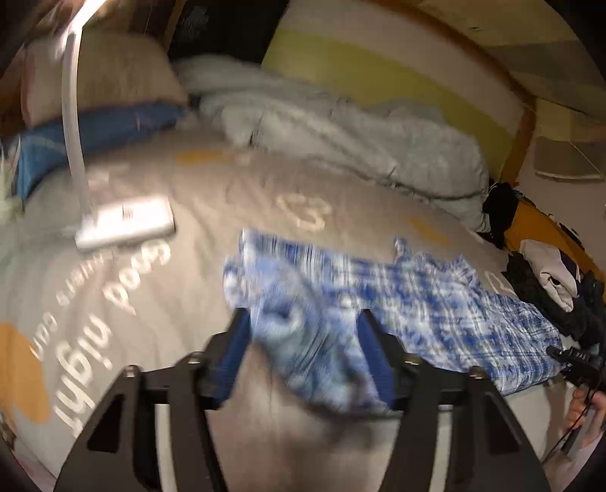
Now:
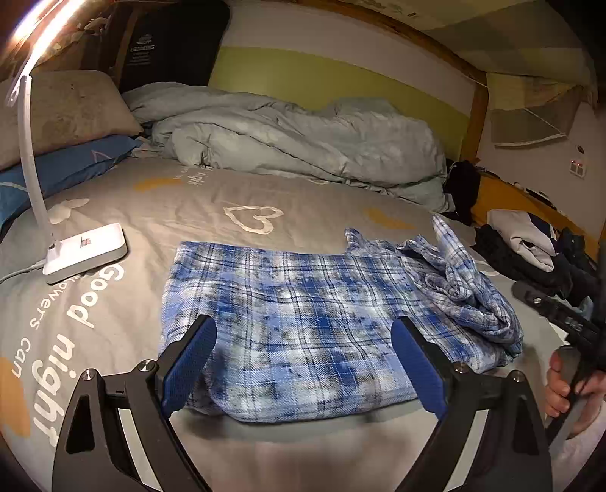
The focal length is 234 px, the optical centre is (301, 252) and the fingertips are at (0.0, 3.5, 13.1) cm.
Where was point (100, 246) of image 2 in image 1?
[144, 221]
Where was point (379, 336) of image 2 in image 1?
[425, 352]
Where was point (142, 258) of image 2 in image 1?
[191, 240]
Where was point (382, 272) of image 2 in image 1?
[432, 288]
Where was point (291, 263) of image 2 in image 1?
[350, 269]
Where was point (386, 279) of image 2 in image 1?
[435, 296]
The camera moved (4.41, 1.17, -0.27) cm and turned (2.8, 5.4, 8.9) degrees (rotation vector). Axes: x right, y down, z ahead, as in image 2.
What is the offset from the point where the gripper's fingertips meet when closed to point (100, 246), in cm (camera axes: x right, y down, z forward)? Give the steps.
Match in image 1: (144, 221)
Lens distortion: too large to triangulate
Estimated depth ~ 20.7 cm
Right of the camera ~ -24.7 cm
Down from the camera ~ -0.8 cm
From the fingertips = (right, down, depth) - fingertips = (-24.7, -0.8, 20.7) - (0.0, 3.5, 13.1) = (-24.7, -4.3, 7.6) cm
Between the fingers? no
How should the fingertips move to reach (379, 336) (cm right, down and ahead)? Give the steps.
Match in image 1: (425, 352)
Lens distortion: too large to triangulate
Estimated depth ~ 19.2 cm
Right of the camera ~ 7.0 cm
Down from the camera ~ 7.5 cm
From the fingertips = (right, down, depth) - fingertips = (7.0, 7.5, 19.2) - (0.0, 3.5, 13.1) = (7.0, 4.0, 6.1) cm
Between the fingers? no
